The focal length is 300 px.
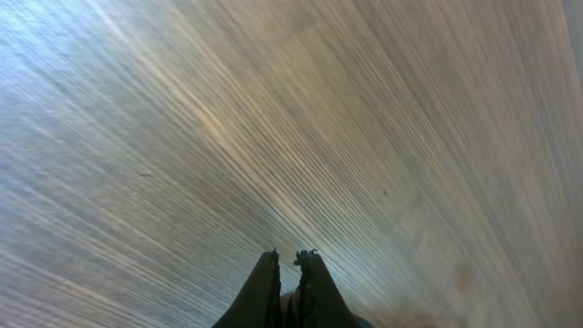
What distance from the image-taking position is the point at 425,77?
237mm

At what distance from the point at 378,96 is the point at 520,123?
0.679ft

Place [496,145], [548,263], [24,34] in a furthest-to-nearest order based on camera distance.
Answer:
[548,263] > [496,145] > [24,34]

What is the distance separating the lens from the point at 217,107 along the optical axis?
0.535 feet

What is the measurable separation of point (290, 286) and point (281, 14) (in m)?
0.173

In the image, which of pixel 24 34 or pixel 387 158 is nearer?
pixel 24 34

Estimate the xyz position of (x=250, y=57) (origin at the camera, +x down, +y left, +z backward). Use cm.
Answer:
(-6.1, 2.4, -16.8)

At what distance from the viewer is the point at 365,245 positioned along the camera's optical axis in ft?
0.754

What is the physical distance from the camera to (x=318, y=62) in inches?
7.44

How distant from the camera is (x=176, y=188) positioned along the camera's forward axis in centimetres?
15.8

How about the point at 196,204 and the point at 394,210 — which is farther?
the point at 394,210

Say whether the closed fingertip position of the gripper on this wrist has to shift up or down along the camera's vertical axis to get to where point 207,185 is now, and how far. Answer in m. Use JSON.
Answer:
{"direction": "up", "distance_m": 0.022}

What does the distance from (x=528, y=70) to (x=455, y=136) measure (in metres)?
0.133

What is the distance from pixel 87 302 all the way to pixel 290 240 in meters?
0.114

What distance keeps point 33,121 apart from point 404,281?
276 mm

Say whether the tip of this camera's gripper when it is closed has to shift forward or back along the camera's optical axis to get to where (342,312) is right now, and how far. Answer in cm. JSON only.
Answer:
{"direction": "back", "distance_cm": 3.5}

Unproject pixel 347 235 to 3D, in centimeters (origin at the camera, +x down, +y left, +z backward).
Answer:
(5.2, -4.1, -22.0)

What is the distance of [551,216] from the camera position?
379 mm

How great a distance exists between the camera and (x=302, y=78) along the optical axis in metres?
0.186

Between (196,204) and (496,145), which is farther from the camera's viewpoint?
(496,145)

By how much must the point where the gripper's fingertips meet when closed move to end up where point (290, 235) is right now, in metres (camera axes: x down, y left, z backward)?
(0.013, 0.000, -0.101)

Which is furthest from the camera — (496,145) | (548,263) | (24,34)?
(548,263)

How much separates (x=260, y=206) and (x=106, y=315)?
9.8 centimetres

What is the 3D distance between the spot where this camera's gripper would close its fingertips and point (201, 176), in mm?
89

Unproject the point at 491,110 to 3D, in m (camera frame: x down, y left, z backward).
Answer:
(-0.053, -0.194, -0.286)

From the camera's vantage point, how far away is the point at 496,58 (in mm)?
279

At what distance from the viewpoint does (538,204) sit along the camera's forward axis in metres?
0.358
